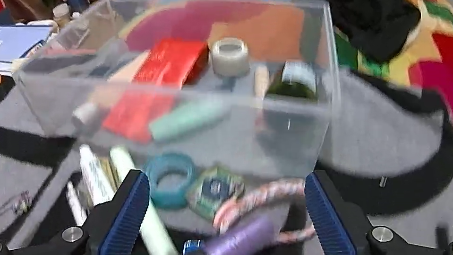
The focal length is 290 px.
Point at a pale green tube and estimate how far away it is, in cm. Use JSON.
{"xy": [158, 243], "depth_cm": 15.5}
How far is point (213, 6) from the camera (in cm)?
29.3
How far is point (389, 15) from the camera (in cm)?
56.5
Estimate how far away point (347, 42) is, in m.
0.526
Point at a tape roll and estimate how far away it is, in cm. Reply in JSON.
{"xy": [229, 50], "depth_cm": 30.5}
